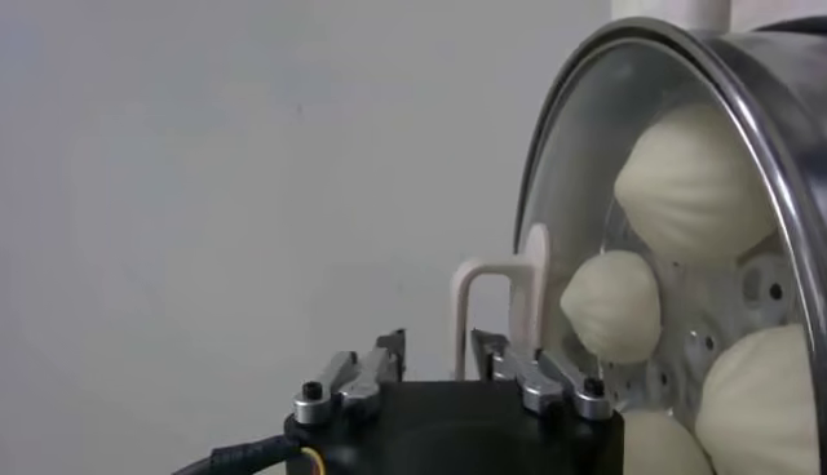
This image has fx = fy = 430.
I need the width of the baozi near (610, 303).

6.1cm

